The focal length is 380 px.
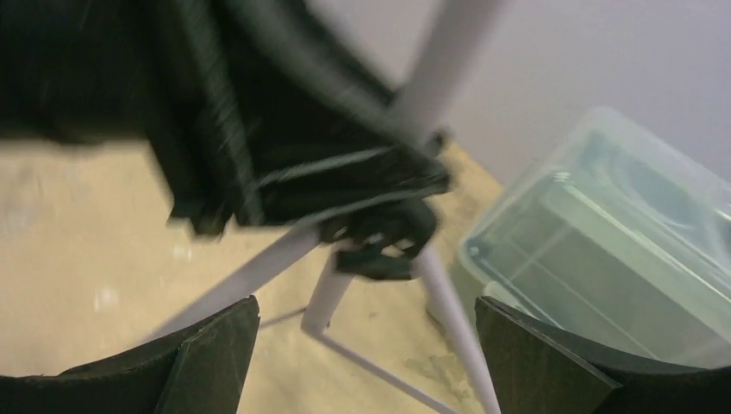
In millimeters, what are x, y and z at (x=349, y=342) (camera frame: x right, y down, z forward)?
(-21, 122, 348)

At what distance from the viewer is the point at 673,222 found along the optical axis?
262 mm

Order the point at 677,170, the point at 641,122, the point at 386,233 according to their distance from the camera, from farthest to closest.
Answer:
the point at 641,122
the point at 677,170
the point at 386,233

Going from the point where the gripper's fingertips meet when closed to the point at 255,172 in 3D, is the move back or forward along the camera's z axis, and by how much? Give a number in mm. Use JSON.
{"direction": "back", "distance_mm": 23}

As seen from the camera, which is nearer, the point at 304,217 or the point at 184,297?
the point at 304,217

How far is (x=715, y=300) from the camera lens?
22.7 centimetres

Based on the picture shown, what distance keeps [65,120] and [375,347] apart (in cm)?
30.4

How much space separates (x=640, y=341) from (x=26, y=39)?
0.351 metres

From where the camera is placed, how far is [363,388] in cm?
32.7

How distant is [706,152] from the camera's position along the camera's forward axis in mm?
411

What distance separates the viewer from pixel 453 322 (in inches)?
7.42

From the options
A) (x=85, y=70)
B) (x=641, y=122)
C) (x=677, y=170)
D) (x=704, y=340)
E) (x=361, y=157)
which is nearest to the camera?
(x=85, y=70)

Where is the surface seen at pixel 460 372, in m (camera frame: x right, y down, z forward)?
(0.087, 0.158, 0.367)

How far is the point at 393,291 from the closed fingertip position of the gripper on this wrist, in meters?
0.261

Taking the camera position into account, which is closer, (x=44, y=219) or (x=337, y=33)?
(x=337, y=33)

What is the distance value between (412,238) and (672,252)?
192 mm

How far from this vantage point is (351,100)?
117 mm

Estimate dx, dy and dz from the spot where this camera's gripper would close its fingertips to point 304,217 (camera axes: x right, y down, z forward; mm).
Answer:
(-23, -34, -6)

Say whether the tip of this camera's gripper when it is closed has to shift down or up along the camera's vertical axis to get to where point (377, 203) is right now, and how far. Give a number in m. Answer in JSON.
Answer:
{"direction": "up", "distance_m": 0.039}

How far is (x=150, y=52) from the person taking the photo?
0.298ft

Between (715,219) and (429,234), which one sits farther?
(715,219)

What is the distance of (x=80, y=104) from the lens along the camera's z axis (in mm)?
108

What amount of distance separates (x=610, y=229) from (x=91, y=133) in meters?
0.279

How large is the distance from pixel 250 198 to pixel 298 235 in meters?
0.032

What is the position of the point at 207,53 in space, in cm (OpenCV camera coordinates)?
(-4.1, -3.9, 9.2)

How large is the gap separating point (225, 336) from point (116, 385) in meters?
0.048

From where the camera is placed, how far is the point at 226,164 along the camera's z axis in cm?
11.3
